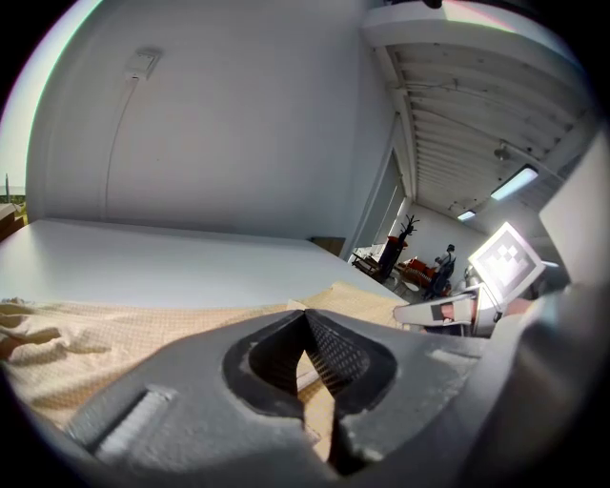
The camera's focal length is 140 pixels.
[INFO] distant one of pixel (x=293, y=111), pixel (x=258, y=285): pixel (x=293, y=111)
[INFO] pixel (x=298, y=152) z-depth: 67.1 cm
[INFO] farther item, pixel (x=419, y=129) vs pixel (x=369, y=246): pixel (x=369, y=246)
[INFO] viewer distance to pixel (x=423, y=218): 417.5 cm
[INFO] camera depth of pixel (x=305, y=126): 61.7 cm
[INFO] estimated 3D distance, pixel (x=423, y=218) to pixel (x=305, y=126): 546.4 cm
